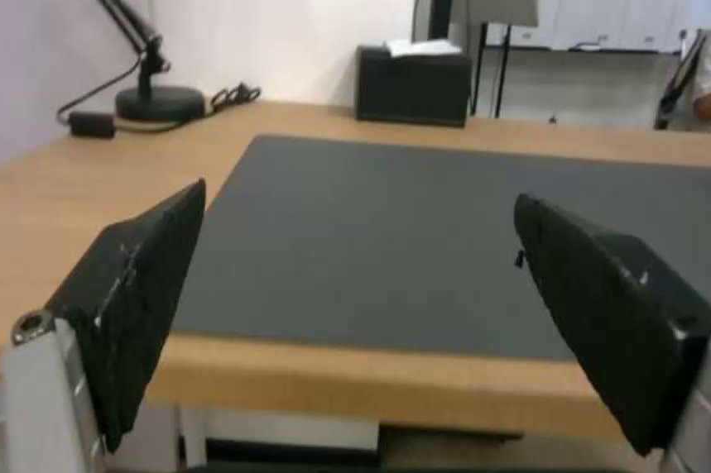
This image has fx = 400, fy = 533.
the black tissue box long side (millimetres) = 205
measured depth of the lamp (millimetres) = 659
depth of the black tissue box (millimetres) = 721
